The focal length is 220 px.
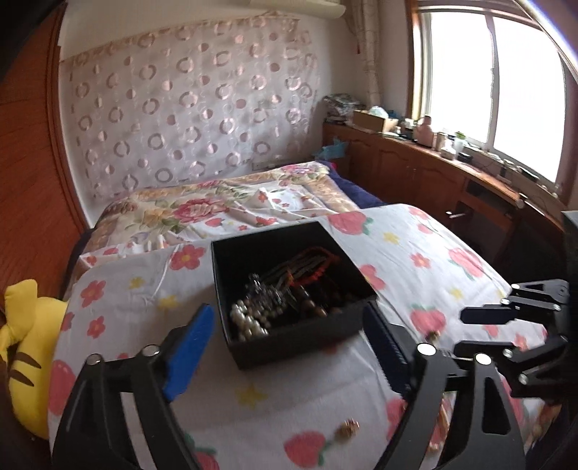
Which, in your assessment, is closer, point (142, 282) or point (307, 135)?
point (142, 282)

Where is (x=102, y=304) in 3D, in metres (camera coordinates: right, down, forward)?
(-0.255, 0.080, 0.216)

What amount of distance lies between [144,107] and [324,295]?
6.456ft

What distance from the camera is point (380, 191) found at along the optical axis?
159.0 cm

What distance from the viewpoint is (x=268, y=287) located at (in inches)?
8.58

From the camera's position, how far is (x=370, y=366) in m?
0.174

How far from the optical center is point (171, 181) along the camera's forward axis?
67.84 inches

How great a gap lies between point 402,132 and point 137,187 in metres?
2.324

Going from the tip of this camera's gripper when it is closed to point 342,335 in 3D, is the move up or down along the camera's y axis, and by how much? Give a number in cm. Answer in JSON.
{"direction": "down", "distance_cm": 4.7}

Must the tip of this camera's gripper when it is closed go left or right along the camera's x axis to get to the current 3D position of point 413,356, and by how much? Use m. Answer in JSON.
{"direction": "right", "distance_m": 0.047}

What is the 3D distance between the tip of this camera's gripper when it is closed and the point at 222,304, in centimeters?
7.7

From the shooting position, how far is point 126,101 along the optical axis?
1.138 meters

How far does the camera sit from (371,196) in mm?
1070

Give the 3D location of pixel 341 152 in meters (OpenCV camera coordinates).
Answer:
(0.454, -0.799, 1.752)

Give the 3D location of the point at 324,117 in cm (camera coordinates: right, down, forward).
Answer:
(36.3, -129.5, 195.3)

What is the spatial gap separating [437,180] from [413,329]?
4.227 feet

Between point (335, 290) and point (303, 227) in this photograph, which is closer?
point (335, 290)

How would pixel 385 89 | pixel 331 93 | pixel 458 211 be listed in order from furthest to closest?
1. pixel 331 93
2. pixel 385 89
3. pixel 458 211

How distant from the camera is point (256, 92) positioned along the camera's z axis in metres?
1.575

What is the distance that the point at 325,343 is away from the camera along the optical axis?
0.186 meters

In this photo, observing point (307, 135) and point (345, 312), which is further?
point (307, 135)

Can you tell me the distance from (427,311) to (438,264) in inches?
4.05

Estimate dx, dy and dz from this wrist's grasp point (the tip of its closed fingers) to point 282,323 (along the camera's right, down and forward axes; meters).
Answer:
(-0.006, 0.042, 0.079)

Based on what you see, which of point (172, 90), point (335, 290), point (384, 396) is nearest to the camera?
point (384, 396)

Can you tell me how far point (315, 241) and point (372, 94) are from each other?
206.4cm

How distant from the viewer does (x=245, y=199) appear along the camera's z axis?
1.036 metres

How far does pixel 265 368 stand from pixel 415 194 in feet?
4.897
